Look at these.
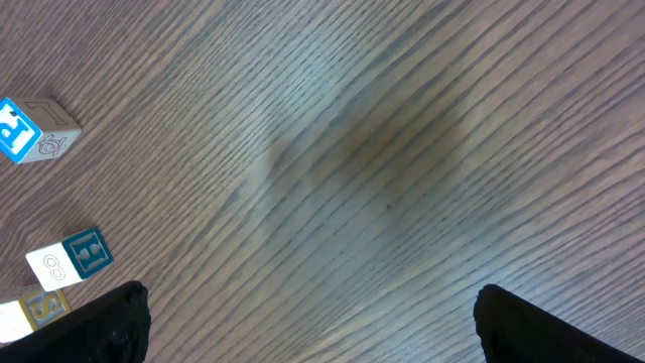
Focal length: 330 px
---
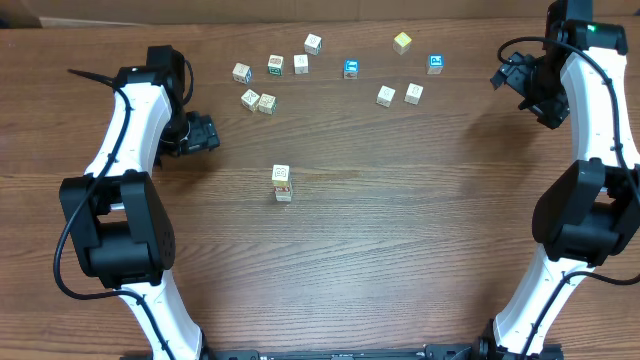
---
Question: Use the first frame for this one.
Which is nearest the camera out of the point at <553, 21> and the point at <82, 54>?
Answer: The point at <553, 21>, it seems.

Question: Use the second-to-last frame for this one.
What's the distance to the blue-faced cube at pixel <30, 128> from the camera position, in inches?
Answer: Somewhere near 8.0 inches.

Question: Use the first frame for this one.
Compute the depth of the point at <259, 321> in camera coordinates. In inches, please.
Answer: 9.6 inches, roughly.

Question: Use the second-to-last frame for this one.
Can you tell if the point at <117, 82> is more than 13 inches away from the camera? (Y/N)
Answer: N

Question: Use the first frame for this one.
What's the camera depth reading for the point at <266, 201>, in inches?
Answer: 8.8 inches from the camera.

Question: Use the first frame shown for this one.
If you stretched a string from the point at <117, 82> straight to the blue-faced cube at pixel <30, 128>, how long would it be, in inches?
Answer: About 2.3 inches, straight-line.

